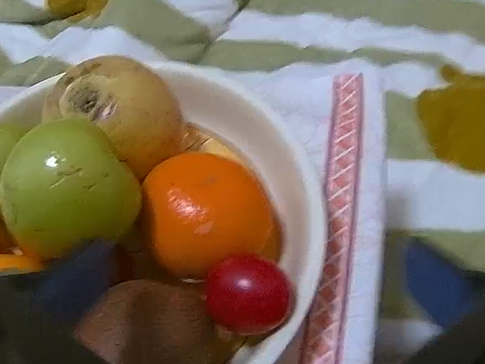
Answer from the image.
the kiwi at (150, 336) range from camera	6.3 inches
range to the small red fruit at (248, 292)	6.8 inches
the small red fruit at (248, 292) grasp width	1.3 inches
